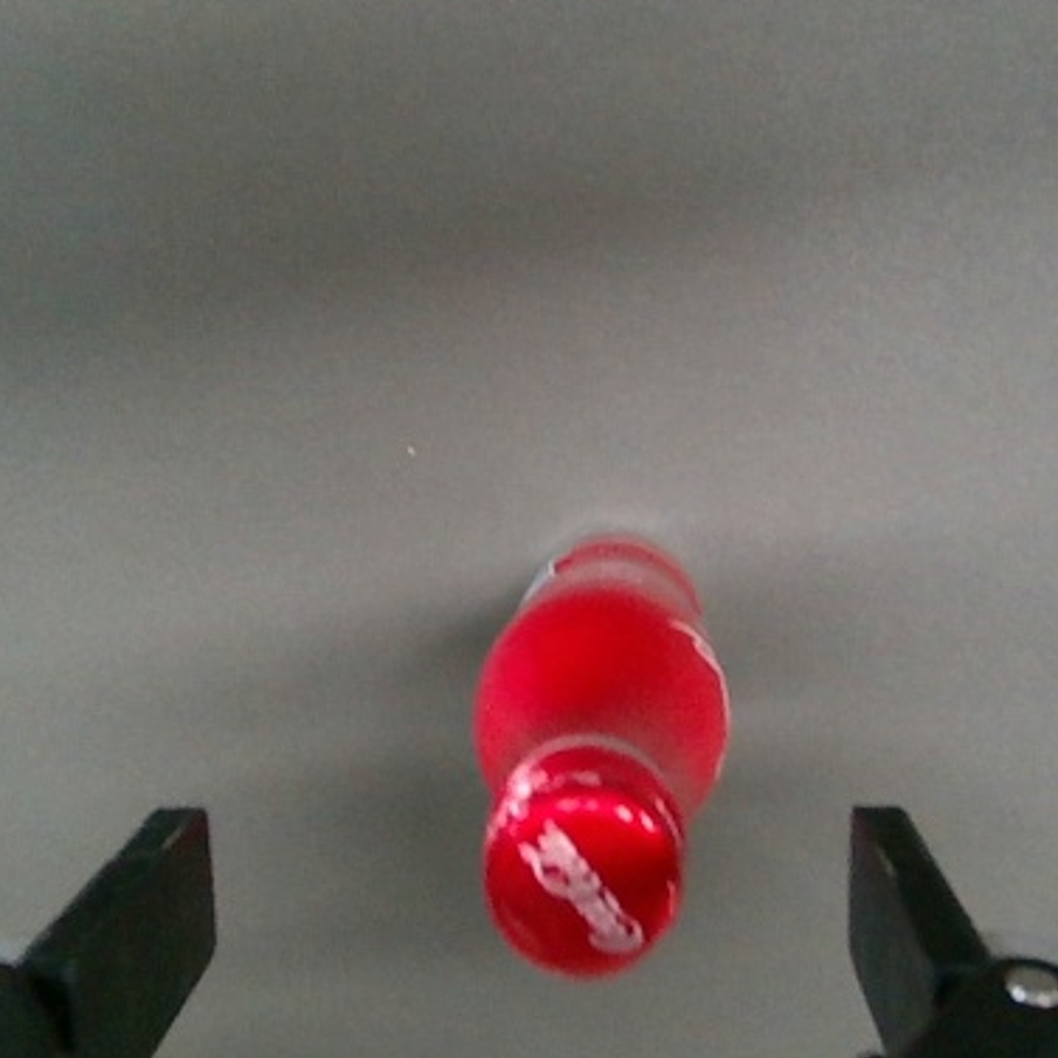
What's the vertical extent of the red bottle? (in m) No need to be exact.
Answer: 0.18 metres
